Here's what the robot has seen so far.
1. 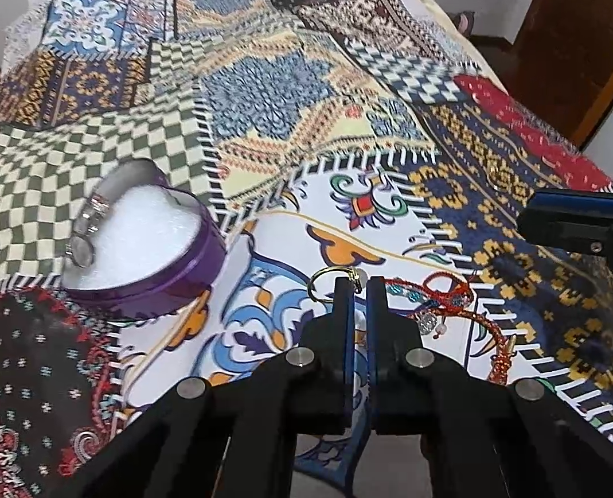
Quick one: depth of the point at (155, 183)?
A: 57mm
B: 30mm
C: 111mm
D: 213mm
D: 213mm
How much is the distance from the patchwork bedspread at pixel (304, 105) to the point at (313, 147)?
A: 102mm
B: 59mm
B: 59mm
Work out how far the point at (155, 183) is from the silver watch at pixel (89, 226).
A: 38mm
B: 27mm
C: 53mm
C: 53mm
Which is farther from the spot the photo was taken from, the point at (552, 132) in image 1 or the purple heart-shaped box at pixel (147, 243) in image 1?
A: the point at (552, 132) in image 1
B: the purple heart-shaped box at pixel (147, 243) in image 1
A: the point at (552, 132) in image 1
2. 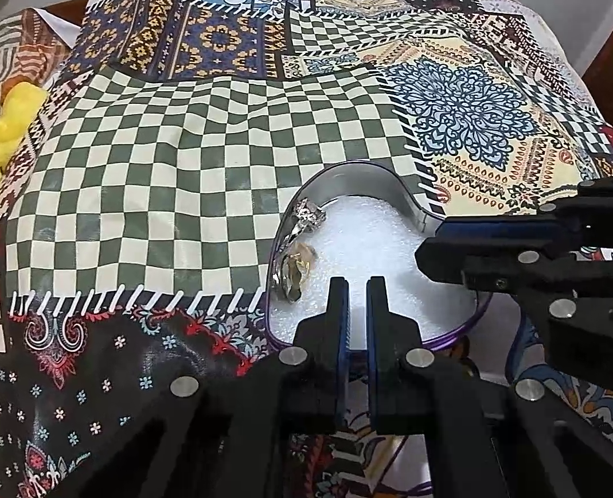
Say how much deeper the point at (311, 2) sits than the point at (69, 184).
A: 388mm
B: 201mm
B: 201mm
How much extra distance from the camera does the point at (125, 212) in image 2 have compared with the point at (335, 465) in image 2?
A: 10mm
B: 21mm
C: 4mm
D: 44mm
D: 44mm
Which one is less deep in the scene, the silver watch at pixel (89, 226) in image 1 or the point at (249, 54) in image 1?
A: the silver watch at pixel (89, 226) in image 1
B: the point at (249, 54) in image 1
A: the silver watch at pixel (89, 226) in image 1
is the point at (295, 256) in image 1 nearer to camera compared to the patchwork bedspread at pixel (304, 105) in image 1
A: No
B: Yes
B: Yes
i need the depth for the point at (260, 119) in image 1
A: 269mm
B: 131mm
A: 269mm
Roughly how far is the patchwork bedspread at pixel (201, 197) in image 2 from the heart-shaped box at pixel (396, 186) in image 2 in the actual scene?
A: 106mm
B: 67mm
A: 106mm
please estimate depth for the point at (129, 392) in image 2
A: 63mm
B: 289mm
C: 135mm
C: 135mm
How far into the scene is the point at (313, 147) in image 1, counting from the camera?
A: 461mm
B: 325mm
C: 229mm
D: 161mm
C: 229mm
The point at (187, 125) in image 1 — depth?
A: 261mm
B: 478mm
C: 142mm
A: 261mm
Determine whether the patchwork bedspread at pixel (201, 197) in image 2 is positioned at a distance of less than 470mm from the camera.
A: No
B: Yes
B: Yes
